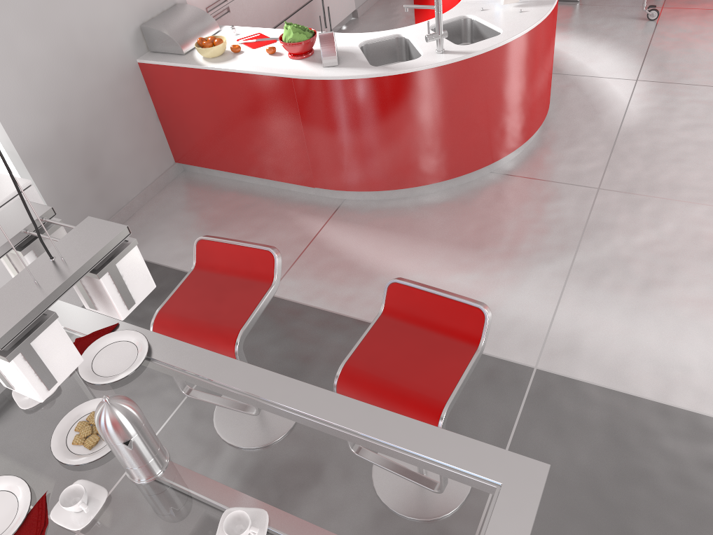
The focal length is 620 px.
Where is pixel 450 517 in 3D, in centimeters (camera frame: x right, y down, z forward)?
(21, 56, 140)

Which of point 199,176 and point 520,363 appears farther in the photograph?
point 199,176

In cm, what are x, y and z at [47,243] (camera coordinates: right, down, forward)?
(-61, -5, 122)

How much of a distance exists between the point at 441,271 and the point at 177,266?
1.61 metres

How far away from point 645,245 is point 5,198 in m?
3.30

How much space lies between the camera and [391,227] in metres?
3.83

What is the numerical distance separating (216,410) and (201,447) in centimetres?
12

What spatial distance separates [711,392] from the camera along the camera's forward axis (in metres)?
2.68

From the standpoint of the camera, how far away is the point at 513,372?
9.51 ft

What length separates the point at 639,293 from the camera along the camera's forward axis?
3.16 m

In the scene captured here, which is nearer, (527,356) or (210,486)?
(210,486)

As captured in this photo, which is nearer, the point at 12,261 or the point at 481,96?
the point at 12,261

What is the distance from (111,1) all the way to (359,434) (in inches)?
133

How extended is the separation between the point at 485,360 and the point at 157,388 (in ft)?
5.49

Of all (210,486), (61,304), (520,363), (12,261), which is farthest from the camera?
(520,363)

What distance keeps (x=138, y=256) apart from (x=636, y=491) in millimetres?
2130

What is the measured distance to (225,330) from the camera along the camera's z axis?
2305 millimetres

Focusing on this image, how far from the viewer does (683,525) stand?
7.50 ft

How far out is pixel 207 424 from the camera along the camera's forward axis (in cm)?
167

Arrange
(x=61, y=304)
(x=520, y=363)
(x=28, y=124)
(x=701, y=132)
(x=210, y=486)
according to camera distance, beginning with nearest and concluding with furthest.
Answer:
(x=210, y=486) → (x=61, y=304) → (x=520, y=363) → (x=28, y=124) → (x=701, y=132)

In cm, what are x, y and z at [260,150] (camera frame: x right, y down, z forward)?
(-64, -77, 410)

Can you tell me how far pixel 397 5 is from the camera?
6658 millimetres

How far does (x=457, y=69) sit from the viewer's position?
3500 millimetres
